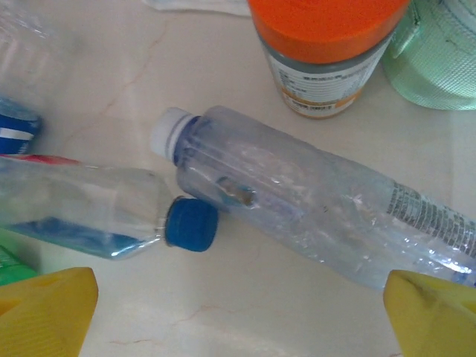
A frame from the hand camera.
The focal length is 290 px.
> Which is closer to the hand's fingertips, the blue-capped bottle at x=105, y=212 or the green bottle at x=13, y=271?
The blue-capped bottle.
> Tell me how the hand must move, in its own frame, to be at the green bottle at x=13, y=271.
16.3 cm left, 8.1 cm down and 8.6 cm forward.
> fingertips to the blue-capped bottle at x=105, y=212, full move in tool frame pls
7.7 cm left, 2.0 cm down and 7.1 cm forward.
